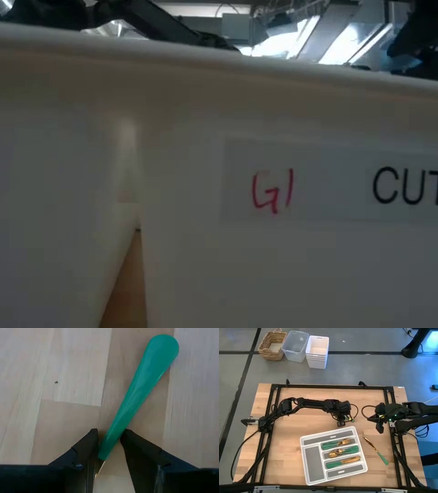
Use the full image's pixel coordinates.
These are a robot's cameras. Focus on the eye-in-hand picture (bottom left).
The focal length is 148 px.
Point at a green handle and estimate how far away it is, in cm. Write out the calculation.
Location: (142, 383)
Endpoints: (104, 436), (171, 336)
Span in pixels = √((171 - 104)² + (436 - 336)²) = 120 px
Physical span ≈ 8.6 cm
Depth = focal length · physical span / span in pixels = 148 · 8.6 / 120 = 10.6 cm
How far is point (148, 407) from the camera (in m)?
0.11
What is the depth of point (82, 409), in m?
0.11
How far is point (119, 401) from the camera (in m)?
0.11
